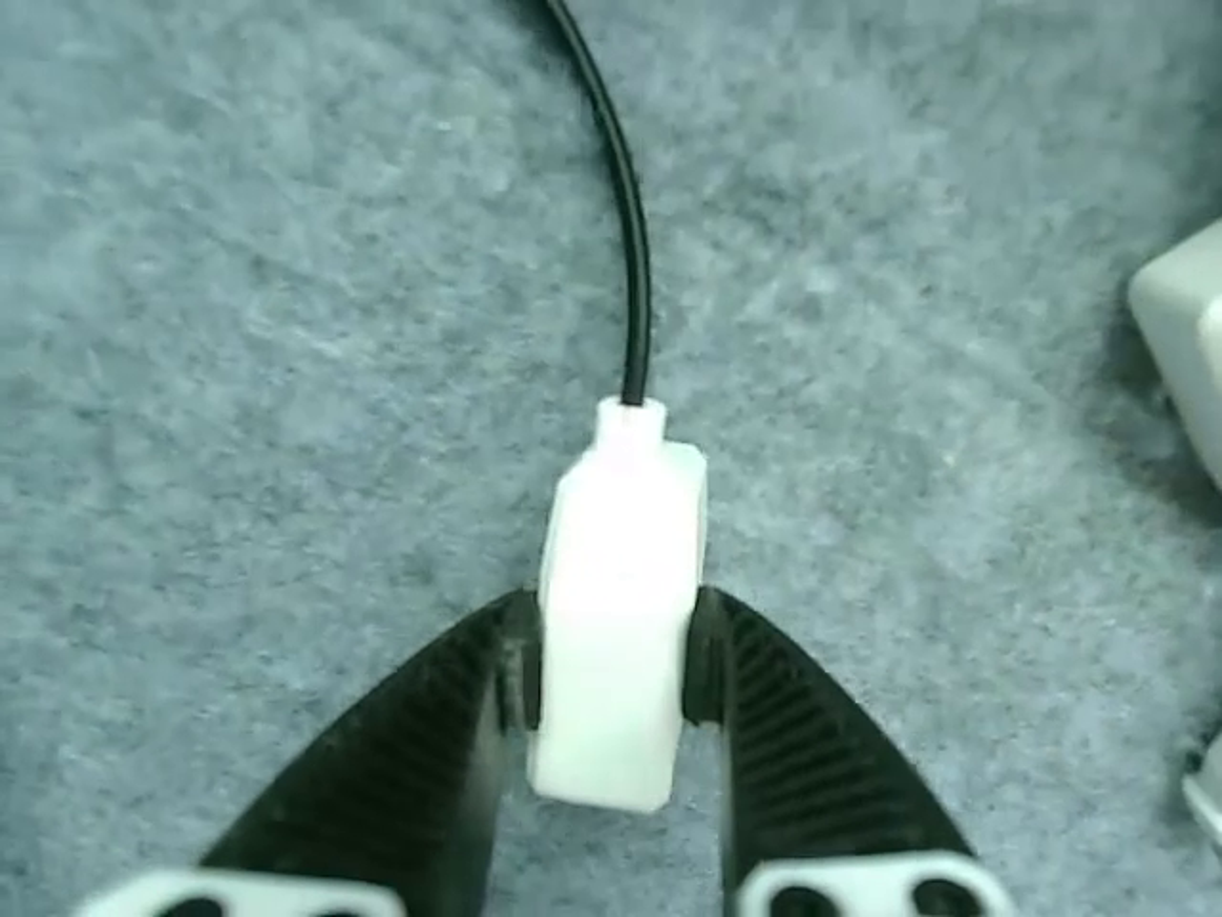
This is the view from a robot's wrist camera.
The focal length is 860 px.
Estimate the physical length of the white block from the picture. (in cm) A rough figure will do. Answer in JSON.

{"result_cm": 6}

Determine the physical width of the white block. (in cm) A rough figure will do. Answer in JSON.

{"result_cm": 2}

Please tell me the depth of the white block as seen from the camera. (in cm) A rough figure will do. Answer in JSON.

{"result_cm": 12}

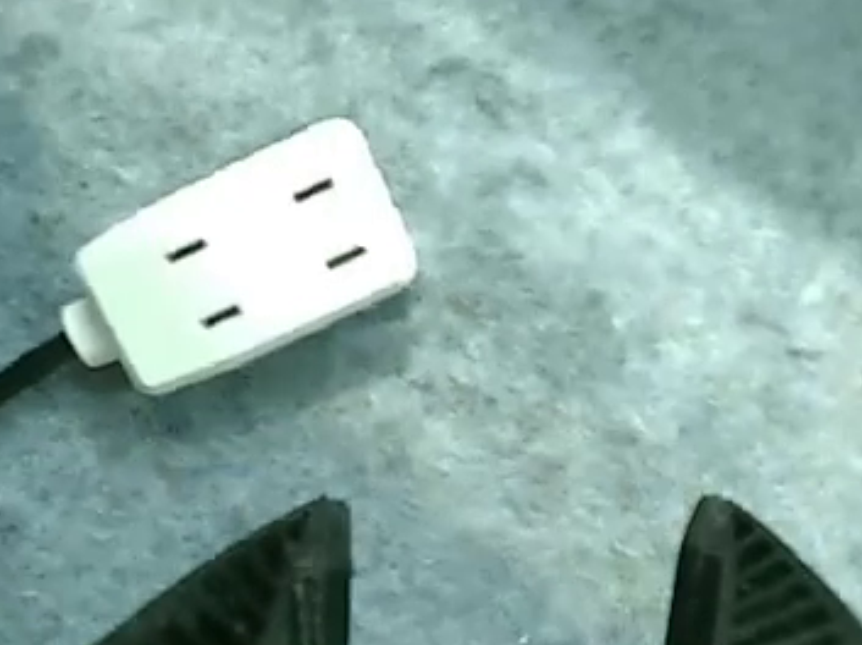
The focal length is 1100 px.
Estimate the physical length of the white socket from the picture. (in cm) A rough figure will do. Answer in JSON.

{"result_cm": 6}

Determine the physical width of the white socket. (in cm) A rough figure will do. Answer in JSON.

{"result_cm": 3}

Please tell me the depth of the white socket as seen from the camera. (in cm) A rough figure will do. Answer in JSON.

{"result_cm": 17}

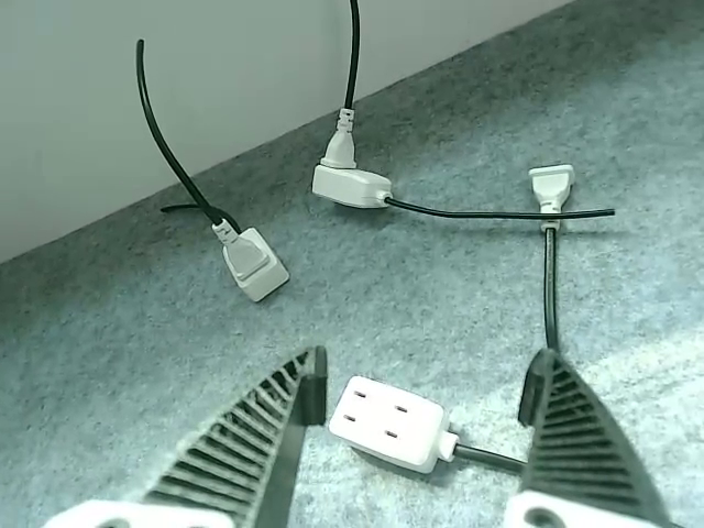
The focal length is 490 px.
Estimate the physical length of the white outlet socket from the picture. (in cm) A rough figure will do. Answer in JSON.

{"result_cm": 5}

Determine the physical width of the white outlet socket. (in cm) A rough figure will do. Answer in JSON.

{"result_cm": 3}

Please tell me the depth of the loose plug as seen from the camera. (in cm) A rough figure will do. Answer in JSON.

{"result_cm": 27}

